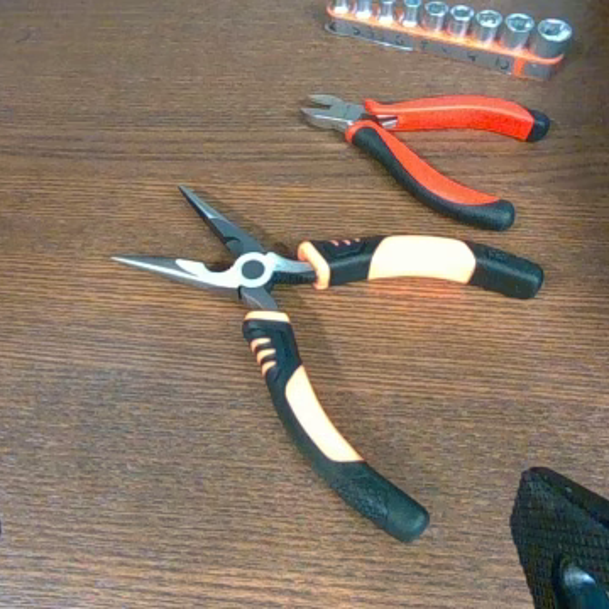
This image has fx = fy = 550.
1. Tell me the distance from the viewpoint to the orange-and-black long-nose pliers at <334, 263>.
209mm.
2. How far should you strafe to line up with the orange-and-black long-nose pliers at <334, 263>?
Right: 29mm.
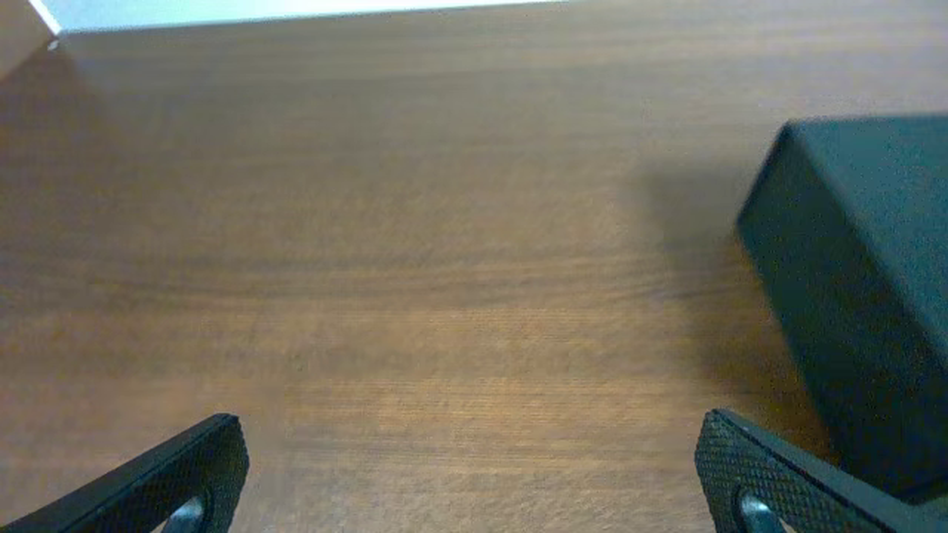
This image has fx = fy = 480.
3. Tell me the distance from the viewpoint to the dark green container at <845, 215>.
221mm.
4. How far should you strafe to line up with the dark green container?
Right: 172mm.
